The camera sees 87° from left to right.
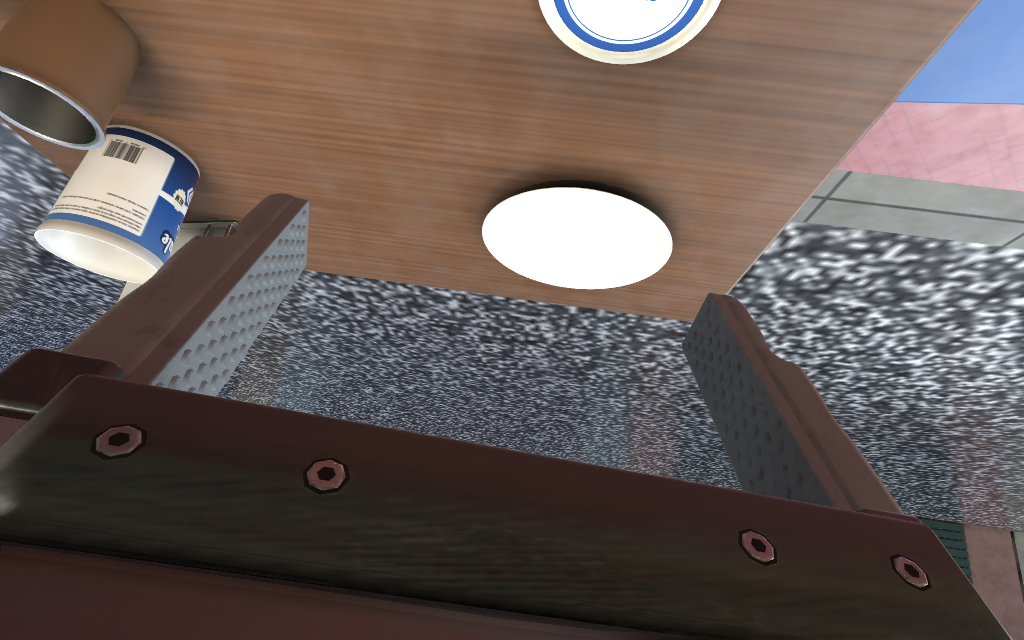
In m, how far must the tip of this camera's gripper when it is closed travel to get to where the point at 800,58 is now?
0.321

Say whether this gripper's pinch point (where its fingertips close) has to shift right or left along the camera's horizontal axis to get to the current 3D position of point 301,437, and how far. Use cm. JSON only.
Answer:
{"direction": "left", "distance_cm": 2.3}

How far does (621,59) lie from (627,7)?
0.037 m

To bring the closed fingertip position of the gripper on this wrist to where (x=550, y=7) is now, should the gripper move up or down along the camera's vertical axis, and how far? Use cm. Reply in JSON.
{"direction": "up", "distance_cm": 18.4}

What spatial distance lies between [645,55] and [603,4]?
4.6 cm

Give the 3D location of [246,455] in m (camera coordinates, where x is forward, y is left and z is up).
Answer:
(0.057, 0.028, -0.014)

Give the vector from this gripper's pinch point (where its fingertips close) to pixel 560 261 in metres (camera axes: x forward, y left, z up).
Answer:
(0.483, -0.057, 0.057)

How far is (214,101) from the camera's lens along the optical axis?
0.478 m

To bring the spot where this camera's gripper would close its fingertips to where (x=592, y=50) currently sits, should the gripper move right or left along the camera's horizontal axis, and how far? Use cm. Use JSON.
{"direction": "right", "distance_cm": 5.5}

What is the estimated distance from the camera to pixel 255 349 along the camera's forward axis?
407.1cm

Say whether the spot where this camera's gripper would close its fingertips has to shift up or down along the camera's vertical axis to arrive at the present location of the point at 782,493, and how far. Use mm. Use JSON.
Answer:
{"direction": "down", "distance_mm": 46}

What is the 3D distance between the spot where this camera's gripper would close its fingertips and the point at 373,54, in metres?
0.330

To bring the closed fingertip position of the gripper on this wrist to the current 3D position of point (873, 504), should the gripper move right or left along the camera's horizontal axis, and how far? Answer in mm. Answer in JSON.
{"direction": "right", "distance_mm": 64}

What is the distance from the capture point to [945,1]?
30.9 cm

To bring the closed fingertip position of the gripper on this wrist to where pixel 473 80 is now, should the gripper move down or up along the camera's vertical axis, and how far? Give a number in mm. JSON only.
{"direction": "up", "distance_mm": 171}

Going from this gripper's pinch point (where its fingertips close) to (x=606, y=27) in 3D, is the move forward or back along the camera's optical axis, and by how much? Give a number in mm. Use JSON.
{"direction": "forward", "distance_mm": 195}

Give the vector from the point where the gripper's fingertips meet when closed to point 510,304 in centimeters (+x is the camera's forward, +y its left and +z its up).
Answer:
(246.6, 0.7, 6.3)

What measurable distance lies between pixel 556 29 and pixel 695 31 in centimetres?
8.7

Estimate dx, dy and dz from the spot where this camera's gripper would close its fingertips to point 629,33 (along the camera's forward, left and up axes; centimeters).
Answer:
(19.6, -7.6, 17.3)

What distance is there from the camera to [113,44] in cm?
40.0
